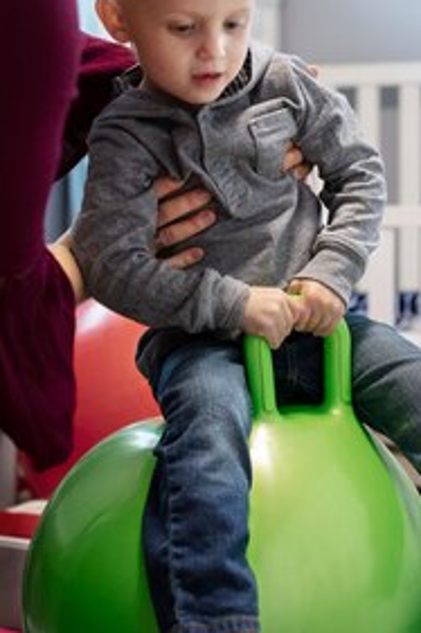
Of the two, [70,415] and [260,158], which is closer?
[70,415]

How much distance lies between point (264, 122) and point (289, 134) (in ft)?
0.11

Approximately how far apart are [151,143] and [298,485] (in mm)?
352

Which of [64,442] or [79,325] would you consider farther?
[79,325]

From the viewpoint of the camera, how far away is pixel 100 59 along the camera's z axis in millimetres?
1296

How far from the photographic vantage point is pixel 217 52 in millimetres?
1145

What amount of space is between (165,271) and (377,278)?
1132mm

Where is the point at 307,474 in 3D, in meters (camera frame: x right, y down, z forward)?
(0.09, 0.14, 1.14)

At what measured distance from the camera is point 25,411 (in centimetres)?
96

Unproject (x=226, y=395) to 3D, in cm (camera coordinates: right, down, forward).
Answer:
(1, 7, 114)

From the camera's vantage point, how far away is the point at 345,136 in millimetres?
1285

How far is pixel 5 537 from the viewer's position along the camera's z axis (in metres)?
1.72

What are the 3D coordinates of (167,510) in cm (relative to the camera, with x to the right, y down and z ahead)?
(-4, 16, 109)

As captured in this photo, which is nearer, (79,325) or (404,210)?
(79,325)

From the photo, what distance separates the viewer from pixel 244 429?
114 cm

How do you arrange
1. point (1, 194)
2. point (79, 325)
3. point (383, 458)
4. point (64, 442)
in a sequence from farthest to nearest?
point (79, 325) → point (383, 458) → point (64, 442) → point (1, 194)

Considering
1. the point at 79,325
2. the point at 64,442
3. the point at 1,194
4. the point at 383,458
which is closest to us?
the point at 1,194

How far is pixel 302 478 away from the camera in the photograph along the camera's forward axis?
1.13 m

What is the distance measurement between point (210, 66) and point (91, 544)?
0.44m

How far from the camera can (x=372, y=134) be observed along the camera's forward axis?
9.55 feet

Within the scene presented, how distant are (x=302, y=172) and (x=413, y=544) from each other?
383 millimetres

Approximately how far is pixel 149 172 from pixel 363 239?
223 mm

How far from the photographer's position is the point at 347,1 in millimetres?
3068
